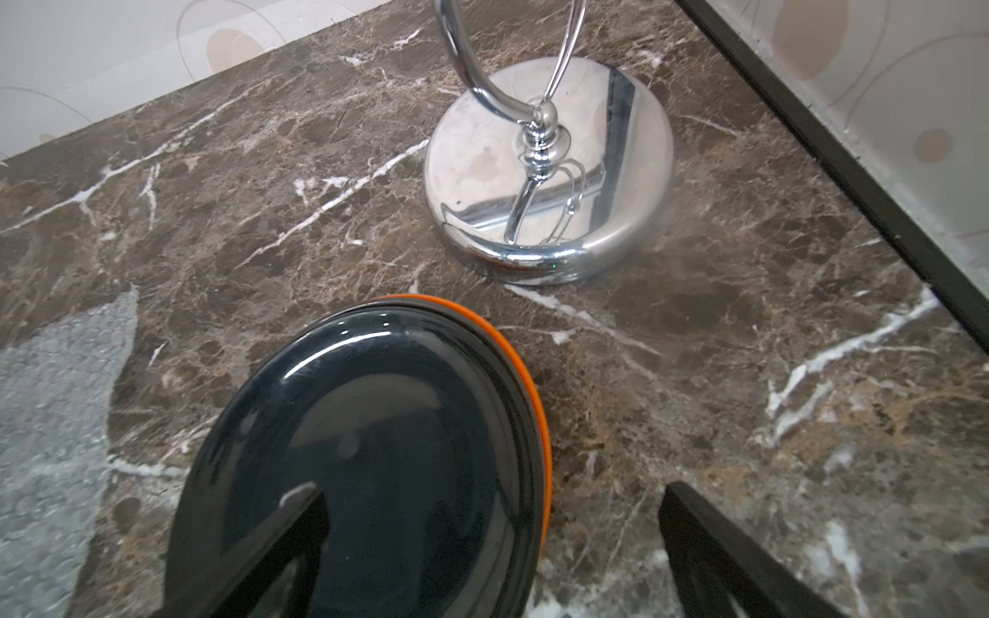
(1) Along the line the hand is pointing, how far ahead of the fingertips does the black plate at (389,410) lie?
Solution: 6.4 cm
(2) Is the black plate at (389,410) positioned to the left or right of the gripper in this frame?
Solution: Left
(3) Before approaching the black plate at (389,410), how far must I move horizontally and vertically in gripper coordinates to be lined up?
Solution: Left by 5.0 cm and down by 2.7 cm
